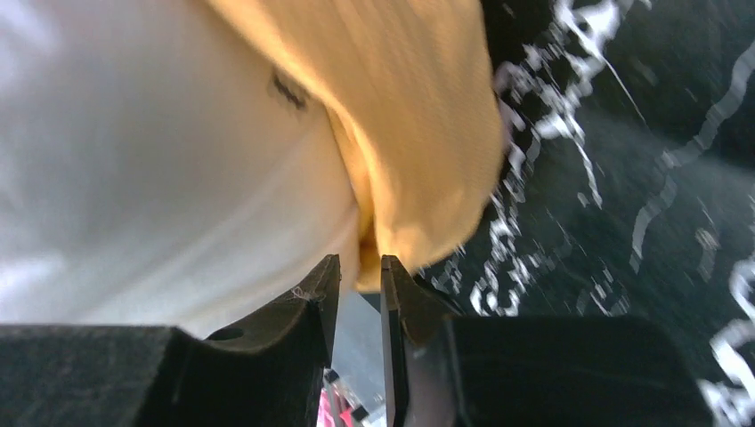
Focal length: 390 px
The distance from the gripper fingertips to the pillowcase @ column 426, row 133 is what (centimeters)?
7.7
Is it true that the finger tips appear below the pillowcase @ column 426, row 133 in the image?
yes
